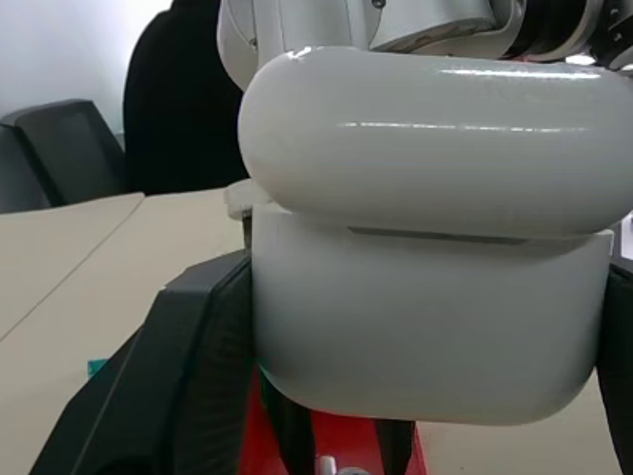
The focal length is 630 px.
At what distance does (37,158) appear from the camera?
101.9 centimetres

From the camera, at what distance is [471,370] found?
0.276 feet

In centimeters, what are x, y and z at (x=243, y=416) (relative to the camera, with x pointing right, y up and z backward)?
(-1.0, -2.4, -8.7)

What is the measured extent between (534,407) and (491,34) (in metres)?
0.200

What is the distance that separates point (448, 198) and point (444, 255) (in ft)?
0.034

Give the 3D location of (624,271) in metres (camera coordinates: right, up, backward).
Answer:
(0.043, -0.005, -0.084)

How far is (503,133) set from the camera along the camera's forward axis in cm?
7.3

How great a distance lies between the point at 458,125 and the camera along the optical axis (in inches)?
2.90

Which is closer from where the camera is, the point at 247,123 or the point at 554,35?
the point at 247,123

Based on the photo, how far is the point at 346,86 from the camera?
3.03 inches

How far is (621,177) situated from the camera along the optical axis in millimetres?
72

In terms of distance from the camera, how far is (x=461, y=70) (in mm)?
78

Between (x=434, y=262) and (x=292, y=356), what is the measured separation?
0.024m

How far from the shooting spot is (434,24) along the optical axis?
0.736 feet

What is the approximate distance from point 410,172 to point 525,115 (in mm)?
16
